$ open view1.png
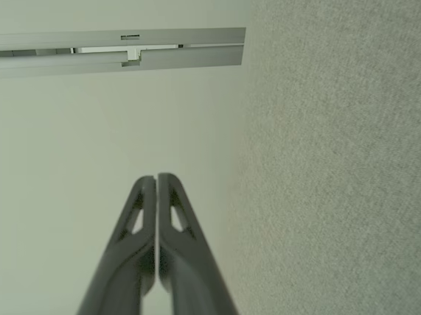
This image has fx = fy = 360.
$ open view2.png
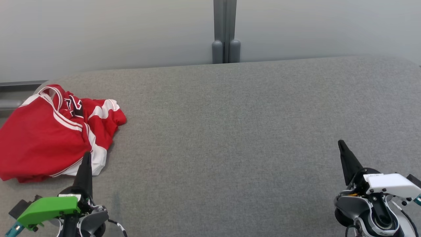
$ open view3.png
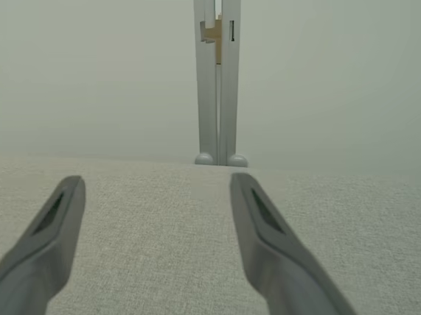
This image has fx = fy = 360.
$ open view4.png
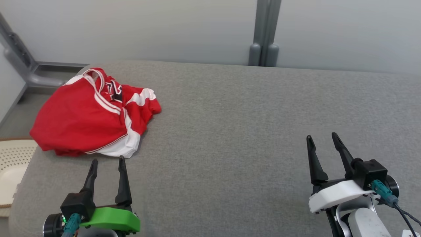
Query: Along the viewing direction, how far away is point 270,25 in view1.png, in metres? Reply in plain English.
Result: Its depth is about 0.321 m.
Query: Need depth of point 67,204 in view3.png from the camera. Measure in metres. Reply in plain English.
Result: The camera is 0.091 m from point 67,204 in view3.png.
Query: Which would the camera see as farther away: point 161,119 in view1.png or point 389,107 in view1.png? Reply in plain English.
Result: Point 161,119 in view1.png is farther.
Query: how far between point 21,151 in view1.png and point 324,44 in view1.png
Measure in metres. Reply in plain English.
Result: Roughly 0.712 m.
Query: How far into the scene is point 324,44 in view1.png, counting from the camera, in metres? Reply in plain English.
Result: About 0.236 m.
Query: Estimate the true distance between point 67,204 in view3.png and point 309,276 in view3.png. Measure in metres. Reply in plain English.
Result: 0.060 m or so.
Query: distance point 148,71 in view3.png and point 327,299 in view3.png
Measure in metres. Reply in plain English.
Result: Looks like 0.675 m.
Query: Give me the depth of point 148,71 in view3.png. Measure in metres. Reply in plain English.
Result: 0.703 m, roughly.
